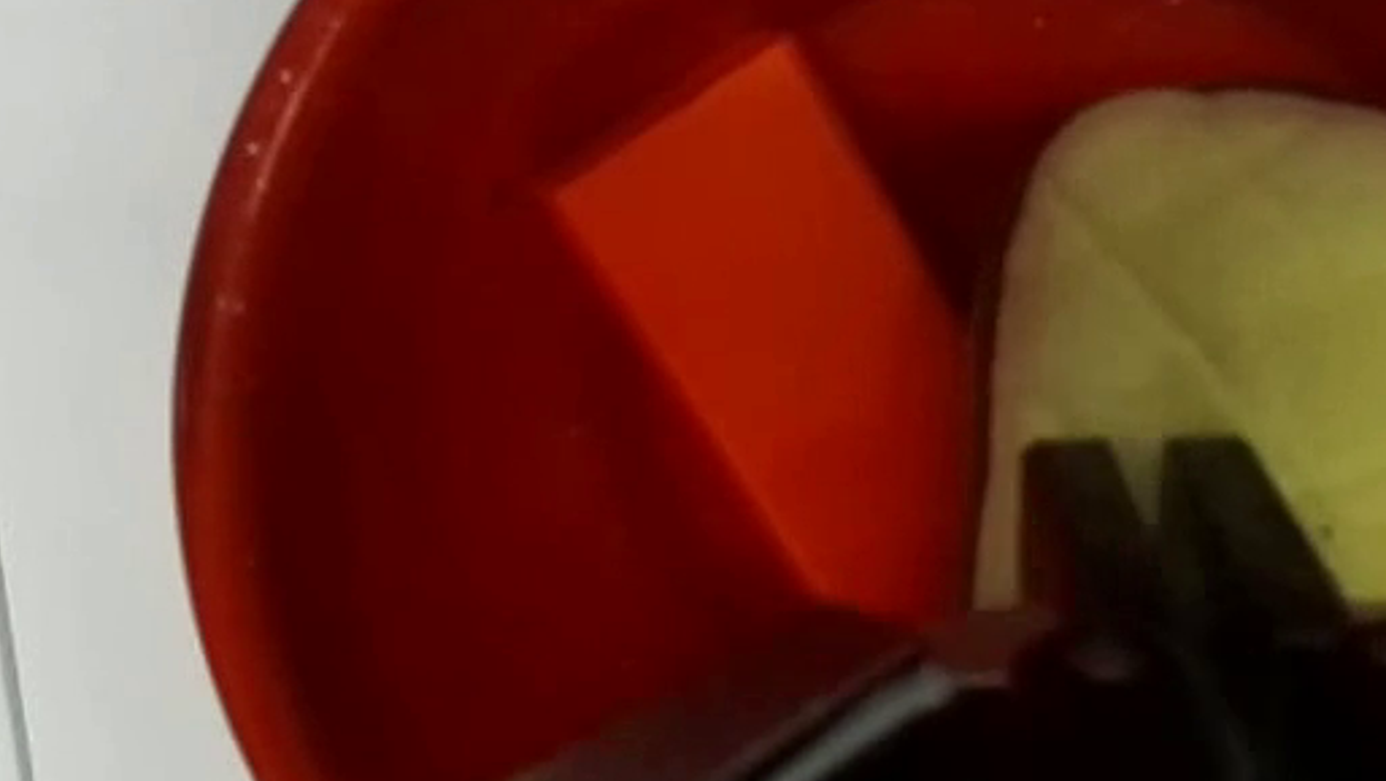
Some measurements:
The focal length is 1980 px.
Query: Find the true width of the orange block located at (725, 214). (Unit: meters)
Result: around 0.029 meters
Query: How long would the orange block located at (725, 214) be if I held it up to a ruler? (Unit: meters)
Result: around 0.059 meters
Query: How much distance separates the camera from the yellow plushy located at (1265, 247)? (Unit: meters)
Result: around 0.184 meters
